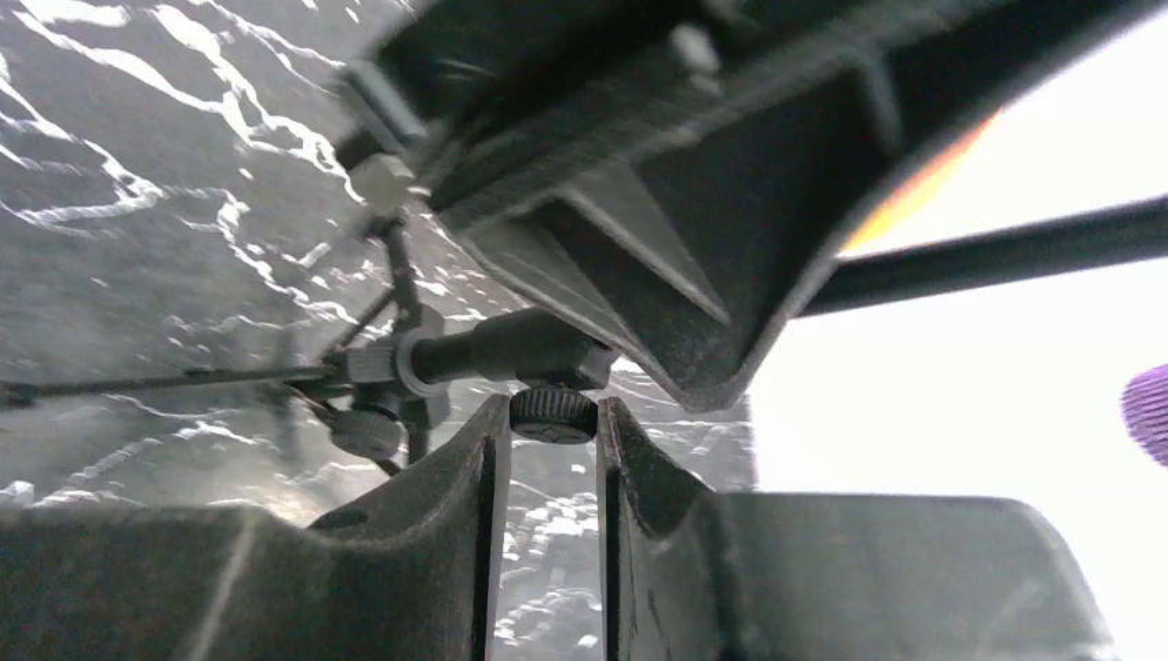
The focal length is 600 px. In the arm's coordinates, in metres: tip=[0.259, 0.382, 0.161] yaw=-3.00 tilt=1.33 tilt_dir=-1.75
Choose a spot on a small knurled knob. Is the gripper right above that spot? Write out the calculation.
Small knurled knob: at (555, 411)
Where the gripper would land: (553, 407)
Gap right in the image ≈ -0.009 m
Gap up in the image ≈ -0.003 m
Image right, in the arm's axes = (cos(yaw), sin(yaw)) = (cos(-3.00), sin(-3.00)) = (-0.990, -0.141)
Image up, in the arm's axes = (-sin(yaw), cos(yaw)) = (0.141, -0.990)
Move = gap right × image right + gap up × image up = -0.009 × (-0.990, -0.141) + (-0.003) × (0.141, -0.990) = (0.008, 0.004) m
Goal = tip + move = (0.259, 0.382) + (0.008, 0.004) = (0.267, 0.386) m
Distance to move = √(0.008² + 0.004²) = 0.009 m
Lined up (within 0.02 m)? 0.009 < 0.02, so yes
